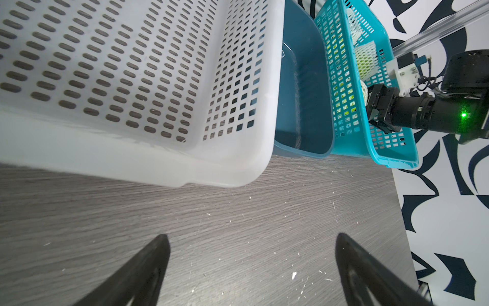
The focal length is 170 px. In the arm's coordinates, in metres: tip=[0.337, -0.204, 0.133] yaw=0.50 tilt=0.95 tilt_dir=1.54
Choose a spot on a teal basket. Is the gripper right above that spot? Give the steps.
Teal basket: pixel (360, 140)
Where the gripper would land: (187, 225)
Error right in the picture: about 0.223 m
Error up in the picture: about 0.107 m
Picture right, in the arm's axes = (cos(yaw), sin(yaw)) = (cos(0.50), sin(0.50)) = (0.878, 0.479)
Picture up, in the arm's axes = (-sin(yaw), cos(yaw)) = (-0.479, 0.878)
Move = error right * picture right + error up * picture up = 0.223 * (0.878, 0.479) + 0.107 * (-0.479, 0.878) = (0.145, 0.201) m
New position = tip + move = (0.337, -0.204) + (0.145, 0.201) = (0.482, -0.003) m
Distance to move = sqrt(0.145^2 + 0.201^2) = 0.248 m
Lined up (within 0.02 m)? 0.248 >= 0.02, so no
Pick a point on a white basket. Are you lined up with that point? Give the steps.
White basket: pixel (140, 87)
Where the gripper would land: (187, 225)
Error right in the picture: about -0.066 m
Error up in the picture: about 0.132 m
Picture right, in the arm's axes = (cos(yaw), sin(yaw)) = (cos(0.50), sin(0.50)) = (0.878, 0.479)
Picture up, in the arm's axes = (-sin(yaw), cos(yaw)) = (-0.479, 0.878)
Move = error right * picture right + error up * picture up = -0.066 * (0.878, 0.479) + 0.132 * (-0.479, 0.878) = (-0.121, 0.084) m
New position = tip + move = (0.337, -0.204) + (-0.121, 0.084) = (0.216, -0.120) m
Distance to move = sqrt((-0.121)^2 + 0.084^2) = 0.147 m
Lined up (within 0.02 m)? 0.147 >= 0.02, so no
